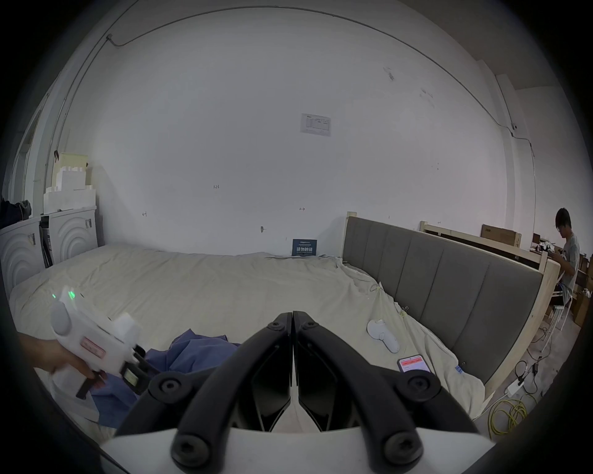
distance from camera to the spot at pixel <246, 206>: 1164 millimetres
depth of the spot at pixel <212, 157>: 1056 millimetres
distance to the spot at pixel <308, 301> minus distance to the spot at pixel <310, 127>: -480 millimetres
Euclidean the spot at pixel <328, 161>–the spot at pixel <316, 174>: 138 millimetres
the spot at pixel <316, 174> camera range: 1189 millimetres
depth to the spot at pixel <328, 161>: 1181 millimetres
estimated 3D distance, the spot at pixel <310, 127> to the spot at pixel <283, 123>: 201 millimetres
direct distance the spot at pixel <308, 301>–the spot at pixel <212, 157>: 1105 millimetres
